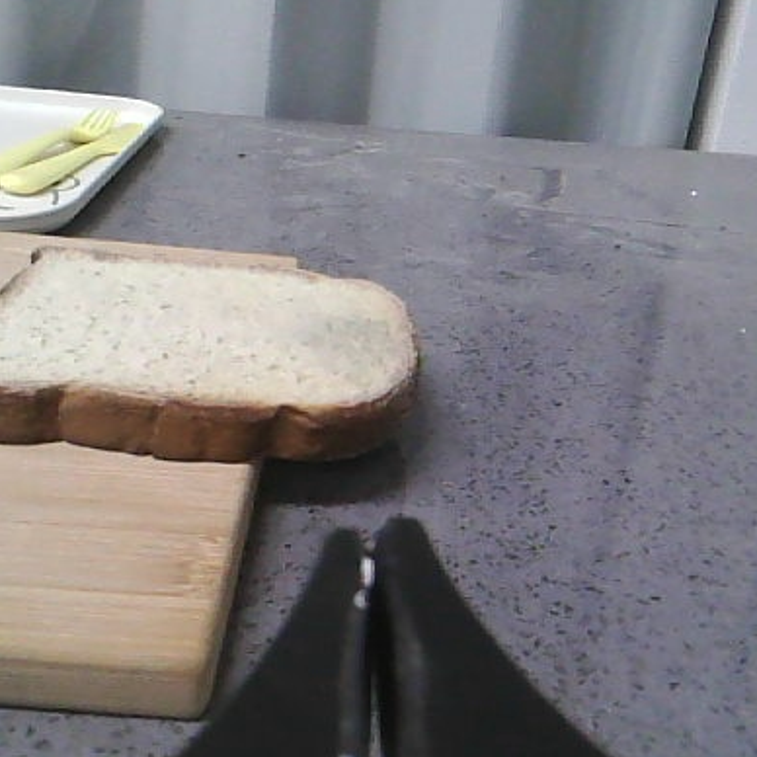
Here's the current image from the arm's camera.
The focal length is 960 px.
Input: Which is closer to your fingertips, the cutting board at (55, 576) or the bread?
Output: the cutting board
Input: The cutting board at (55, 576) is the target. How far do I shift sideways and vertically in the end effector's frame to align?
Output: left: 0.073 m, then down: 0.057 m
